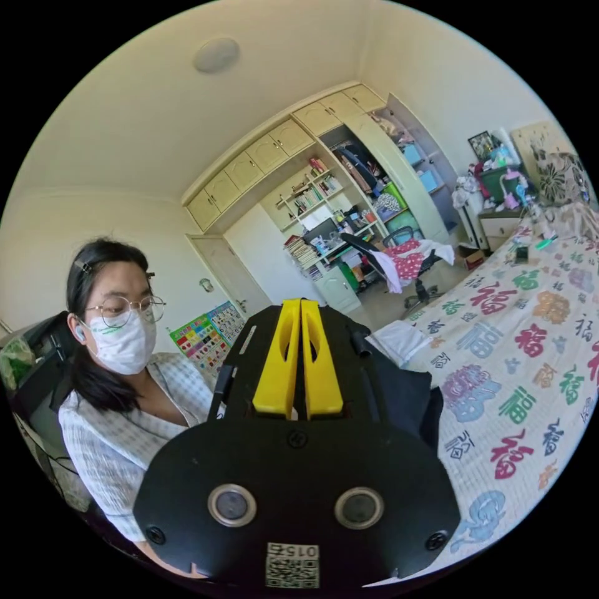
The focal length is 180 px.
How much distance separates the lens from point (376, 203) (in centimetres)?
172.3

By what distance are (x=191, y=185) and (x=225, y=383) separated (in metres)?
2.636

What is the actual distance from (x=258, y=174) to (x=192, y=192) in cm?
88.7

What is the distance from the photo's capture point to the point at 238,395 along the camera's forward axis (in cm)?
6.1

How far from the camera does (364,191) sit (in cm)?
169.3

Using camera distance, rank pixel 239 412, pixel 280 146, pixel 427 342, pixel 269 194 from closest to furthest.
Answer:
pixel 239 412, pixel 427 342, pixel 280 146, pixel 269 194

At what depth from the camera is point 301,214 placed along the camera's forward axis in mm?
2163

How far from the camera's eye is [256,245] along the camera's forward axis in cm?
246.2

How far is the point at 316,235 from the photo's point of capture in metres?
2.218

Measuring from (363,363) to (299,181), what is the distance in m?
2.628

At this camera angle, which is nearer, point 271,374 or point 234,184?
point 271,374

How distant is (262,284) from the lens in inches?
104.42

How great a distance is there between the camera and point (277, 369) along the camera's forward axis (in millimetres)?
72

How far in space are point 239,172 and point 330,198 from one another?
3.988 ft

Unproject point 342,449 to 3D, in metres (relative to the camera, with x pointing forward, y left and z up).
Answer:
(0.041, -0.012, -0.043)

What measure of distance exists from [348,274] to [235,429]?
2.260 metres

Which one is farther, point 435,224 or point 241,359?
point 435,224

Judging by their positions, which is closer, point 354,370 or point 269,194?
point 354,370

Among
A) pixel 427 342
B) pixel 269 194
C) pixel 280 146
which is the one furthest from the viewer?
pixel 269 194

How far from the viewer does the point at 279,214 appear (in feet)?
7.443

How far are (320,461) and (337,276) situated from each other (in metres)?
2.127

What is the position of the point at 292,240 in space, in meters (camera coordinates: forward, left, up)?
(2.014, 0.091, 0.768)

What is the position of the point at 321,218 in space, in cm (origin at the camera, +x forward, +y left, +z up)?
(221.1, -27.7, 116.8)
